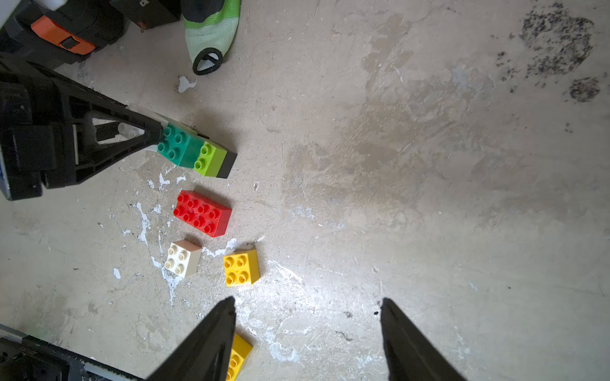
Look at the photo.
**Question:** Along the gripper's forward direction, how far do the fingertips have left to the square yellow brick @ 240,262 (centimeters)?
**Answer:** around 11.3 cm

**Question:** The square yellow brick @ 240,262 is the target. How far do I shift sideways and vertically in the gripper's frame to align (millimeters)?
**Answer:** 70 mm to the left / 84 mm down

